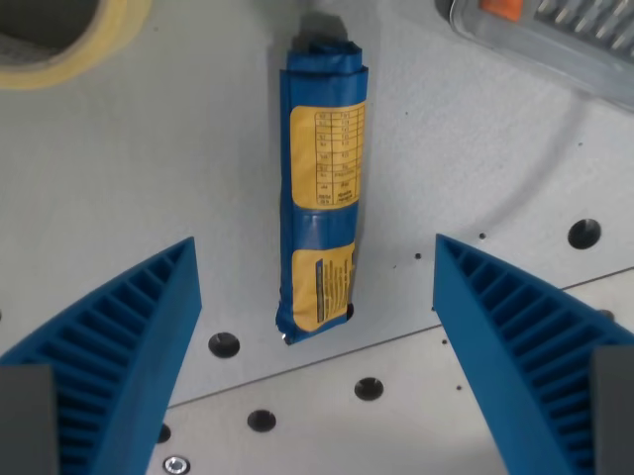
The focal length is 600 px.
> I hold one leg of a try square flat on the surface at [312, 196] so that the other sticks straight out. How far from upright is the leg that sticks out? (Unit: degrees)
11
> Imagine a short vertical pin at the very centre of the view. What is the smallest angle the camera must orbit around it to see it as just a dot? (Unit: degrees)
26
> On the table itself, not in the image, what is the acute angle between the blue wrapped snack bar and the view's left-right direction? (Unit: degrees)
87
